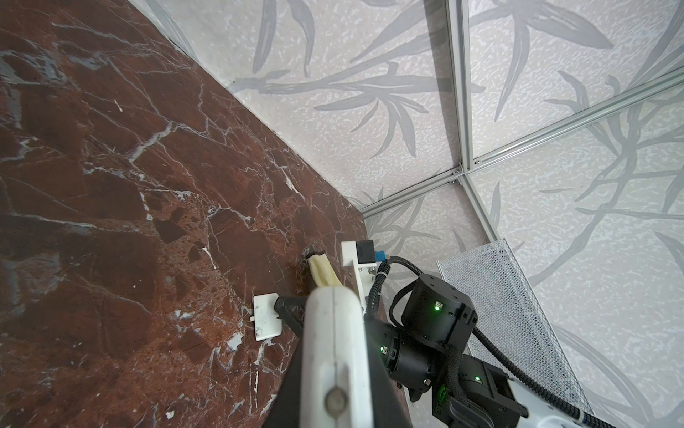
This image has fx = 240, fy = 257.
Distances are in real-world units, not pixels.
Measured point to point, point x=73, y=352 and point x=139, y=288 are 52 mm apart.
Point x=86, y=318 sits 171 mm from the camera.
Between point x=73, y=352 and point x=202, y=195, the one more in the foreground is point x=73, y=352.
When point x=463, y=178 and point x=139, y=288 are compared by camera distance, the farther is point x=463, y=178.
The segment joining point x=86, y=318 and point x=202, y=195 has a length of 153 mm.
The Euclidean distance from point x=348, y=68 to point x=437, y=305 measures 423 mm.
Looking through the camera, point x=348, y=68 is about 468 mm away.
